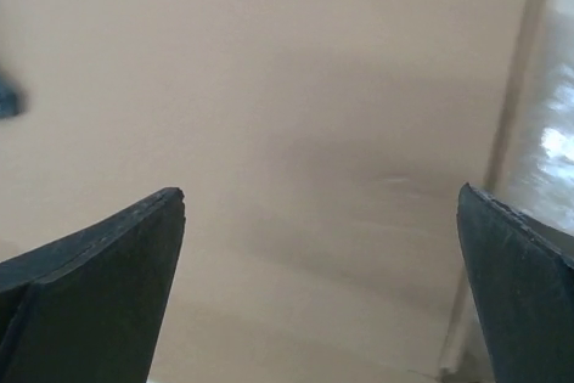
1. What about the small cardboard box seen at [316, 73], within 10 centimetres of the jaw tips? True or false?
true
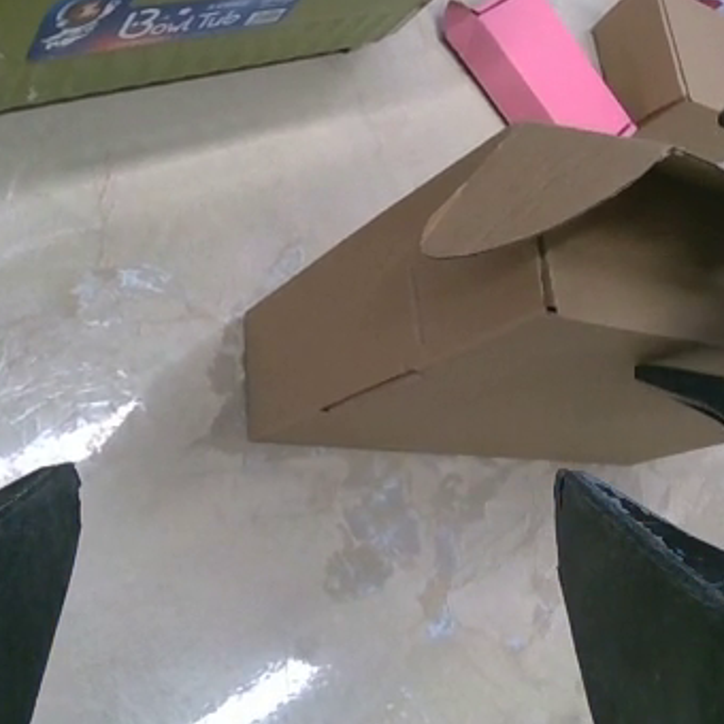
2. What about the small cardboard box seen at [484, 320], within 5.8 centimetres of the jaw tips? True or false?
false
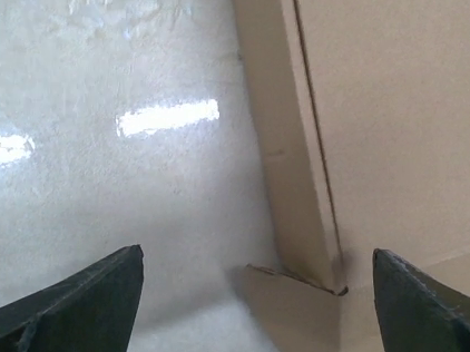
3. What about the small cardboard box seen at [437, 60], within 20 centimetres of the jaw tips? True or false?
true
